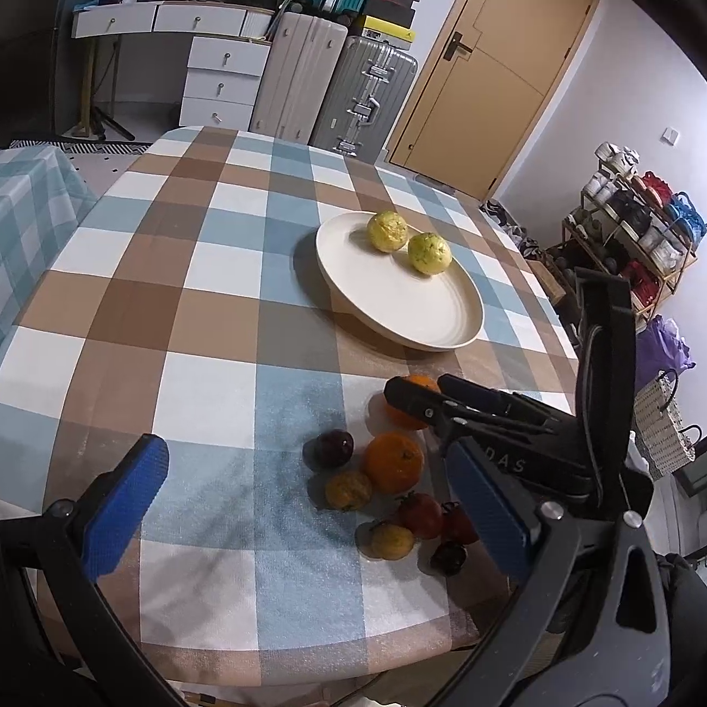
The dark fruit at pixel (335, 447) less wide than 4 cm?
Yep
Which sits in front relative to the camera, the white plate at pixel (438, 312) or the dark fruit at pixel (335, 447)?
The white plate at pixel (438, 312) and the dark fruit at pixel (335, 447) differ in depth, and the closer of them is the dark fruit.
